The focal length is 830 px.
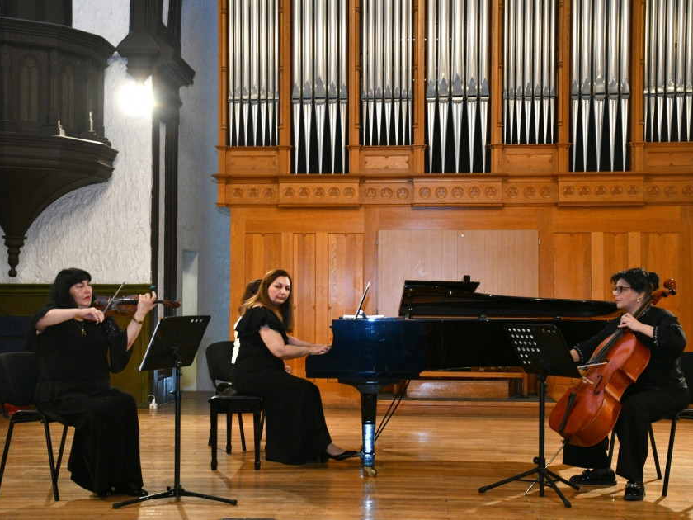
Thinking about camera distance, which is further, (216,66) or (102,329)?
(216,66)

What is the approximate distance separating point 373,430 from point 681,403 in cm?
182

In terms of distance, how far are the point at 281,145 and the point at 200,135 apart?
1.45 m

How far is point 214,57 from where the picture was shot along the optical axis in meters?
9.90

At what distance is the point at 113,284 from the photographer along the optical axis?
7985 mm

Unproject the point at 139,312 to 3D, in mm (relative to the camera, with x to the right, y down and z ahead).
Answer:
(-1087, 275, 4330)

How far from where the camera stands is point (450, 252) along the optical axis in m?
8.54

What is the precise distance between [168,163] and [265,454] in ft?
13.0

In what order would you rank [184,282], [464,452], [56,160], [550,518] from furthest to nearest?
1. [184,282]
2. [56,160]
3. [464,452]
4. [550,518]

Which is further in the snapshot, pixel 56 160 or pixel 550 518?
pixel 56 160

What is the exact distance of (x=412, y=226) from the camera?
8614 millimetres

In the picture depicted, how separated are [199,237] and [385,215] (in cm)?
229

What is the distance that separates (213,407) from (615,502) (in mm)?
2461

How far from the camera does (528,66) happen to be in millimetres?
8505

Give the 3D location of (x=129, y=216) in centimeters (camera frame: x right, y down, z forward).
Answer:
(-212, -42, 808)

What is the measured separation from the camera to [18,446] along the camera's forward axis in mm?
6123

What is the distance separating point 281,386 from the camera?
5.22m

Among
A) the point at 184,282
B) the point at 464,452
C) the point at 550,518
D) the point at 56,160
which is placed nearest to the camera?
the point at 550,518

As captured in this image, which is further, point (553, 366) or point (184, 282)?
point (184, 282)

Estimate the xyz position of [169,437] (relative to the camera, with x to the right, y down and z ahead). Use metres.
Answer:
(-1.38, 1.38, 6.43)

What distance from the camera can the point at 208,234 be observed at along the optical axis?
976 cm

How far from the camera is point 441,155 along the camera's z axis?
8.60 metres

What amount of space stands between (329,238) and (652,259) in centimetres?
332
